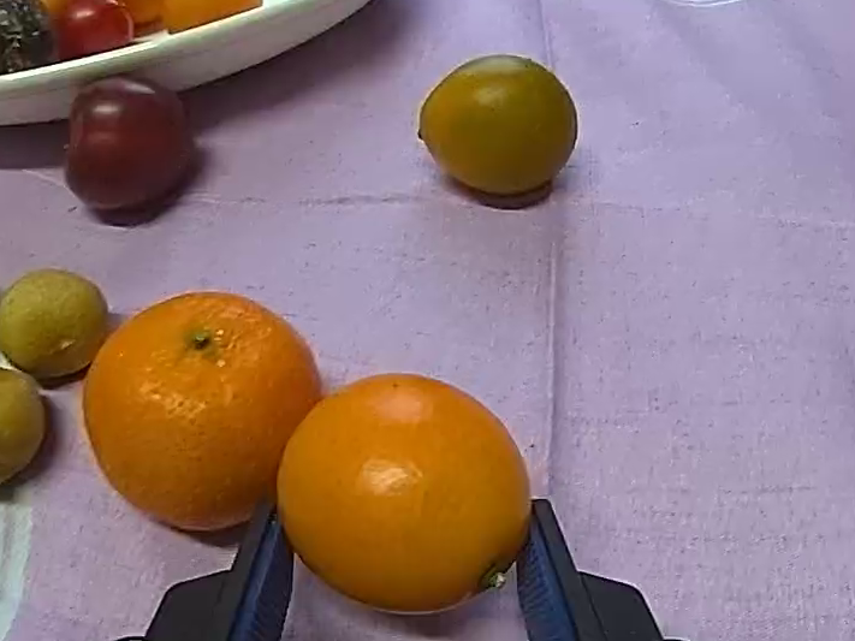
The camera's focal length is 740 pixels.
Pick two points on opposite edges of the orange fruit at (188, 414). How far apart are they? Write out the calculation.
True span ≈ 4.3 cm
Opposite edges: (141, 510), (245, 299)
Span in the image = sqrt((245 - 141)^2 + (510 - 299)^2) = 235 px
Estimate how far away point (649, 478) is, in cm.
14.0
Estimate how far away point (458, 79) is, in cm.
18.6
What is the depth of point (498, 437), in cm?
10.9
